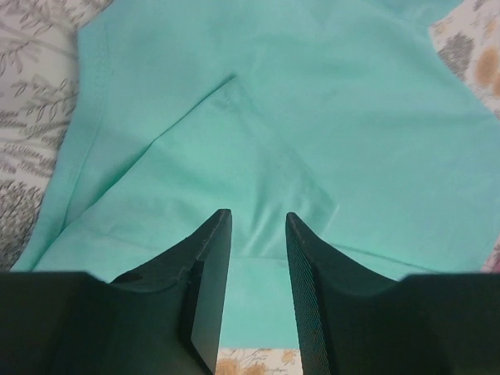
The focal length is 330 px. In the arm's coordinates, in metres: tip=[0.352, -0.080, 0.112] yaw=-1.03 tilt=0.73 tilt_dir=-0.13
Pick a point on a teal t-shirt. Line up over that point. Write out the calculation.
Teal t-shirt: at (262, 97)
Spot straight below the gripper: (190, 165)
Offset right in the picture ≈ 0.056 m
Offset up in the picture ≈ 0.045 m
Picture right, in the arm's axes = (cos(yaw), sin(yaw)) = (cos(-1.03), sin(-1.03)) = (0.515, -0.857)
Picture up, in the arm's axes = (-sin(yaw), cos(yaw)) = (0.857, 0.515)
Move = offset right × picture right + offset up × picture up = 0.056 × (0.515, -0.857) + 0.045 × (0.857, 0.515) = (0.067, -0.025) m
Goal = tip + move = (0.352, -0.080) + (0.067, -0.025) = (0.419, -0.105) m
Length of the move = √(0.067² + (-0.025)²) = 0.072 m
Lined up already (within 0.02 m)? 0.072 ≥ 0.02, so no
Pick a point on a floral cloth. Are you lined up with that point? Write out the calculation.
Floral cloth: at (482, 41)
Spot straight below the gripper: (190, 165)
Offset right in the picture ≈ 0.312 m
Offset up in the picture ≈ 0.095 m
Picture right, in the arm's axes = (cos(yaw), sin(yaw)) = (cos(-1.03), sin(-1.03)) = (0.515, -0.857)
Picture up, in the arm's axes = (-sin(yaw), cos(yaw)) = (0.857, 0.515)
Move = offset right × picture right + offset up × picture up = 0.312 × (0.515, -0.857) + 0.095 × (0.857, 0.515) = (0.242, -0.218) m
Goal = tip + move = (0.352, -0.080) + (0.242, -0.218) = (0.594, -0.298) m
Length of the move = √(0.242² + (-0.218)²) = 0.326 m
Lined up (within 0.02 m)? 0.326 ≥ 0.02, so no
